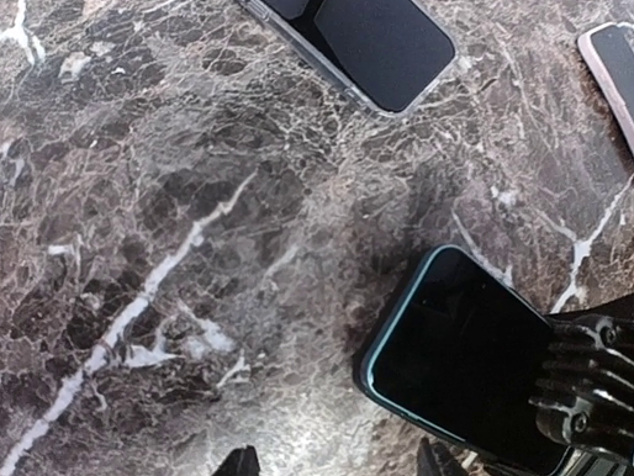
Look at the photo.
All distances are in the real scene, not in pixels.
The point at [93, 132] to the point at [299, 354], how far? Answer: It's about 0.127 m.
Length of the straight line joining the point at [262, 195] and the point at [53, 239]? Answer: It's about 0.089 m.
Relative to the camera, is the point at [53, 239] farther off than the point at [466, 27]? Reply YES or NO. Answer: NO
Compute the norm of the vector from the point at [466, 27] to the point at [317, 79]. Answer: About 0.108 m, straight-line.
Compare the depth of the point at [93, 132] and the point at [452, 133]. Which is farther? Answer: The point at [452, 133], by depth.
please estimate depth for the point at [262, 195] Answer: Maybe 0.175 m.
